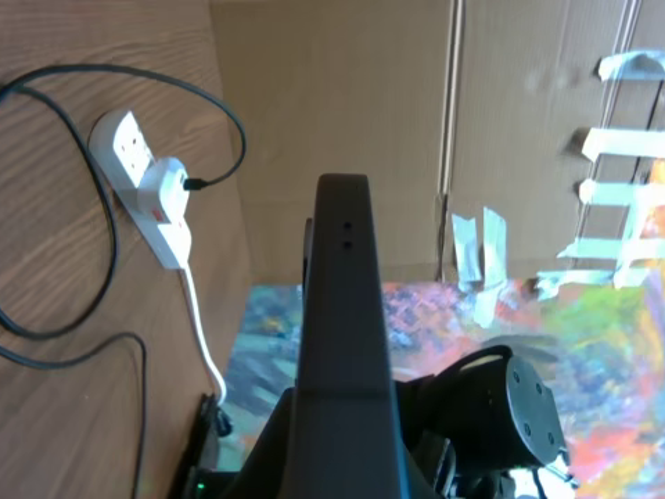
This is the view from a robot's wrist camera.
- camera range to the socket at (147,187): 45 centimeters
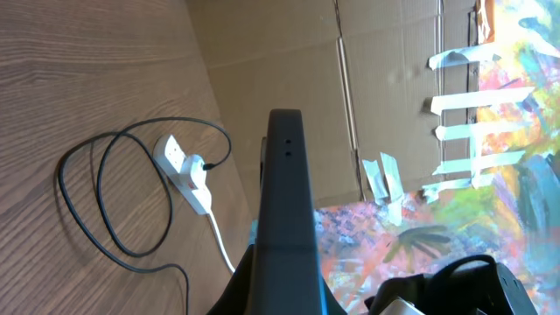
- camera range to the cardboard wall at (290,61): 92 centimeters
